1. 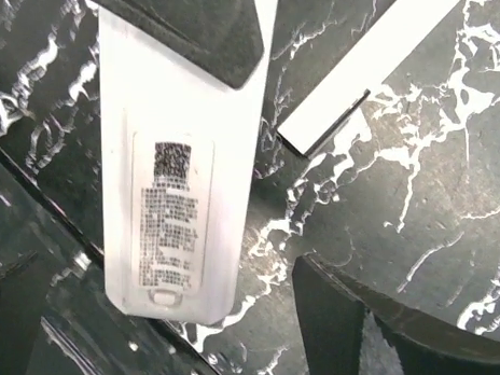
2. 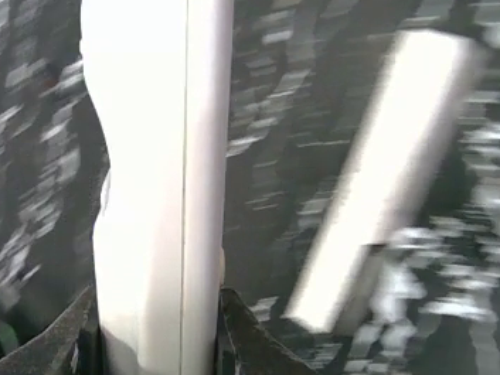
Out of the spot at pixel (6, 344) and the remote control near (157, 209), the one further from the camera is the spot at pixel (6, 344).
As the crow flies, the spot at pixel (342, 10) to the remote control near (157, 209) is twenty-eight centimetres.
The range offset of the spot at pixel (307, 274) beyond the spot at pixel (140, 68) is twenty-six centimetres.
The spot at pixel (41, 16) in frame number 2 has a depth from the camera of fifty-five centimetres.
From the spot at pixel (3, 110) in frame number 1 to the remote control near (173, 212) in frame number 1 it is twenty-six centimetres.
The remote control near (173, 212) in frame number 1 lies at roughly fourteen centimetres from the camera.
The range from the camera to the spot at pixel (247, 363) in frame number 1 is thirty-two centimetres.
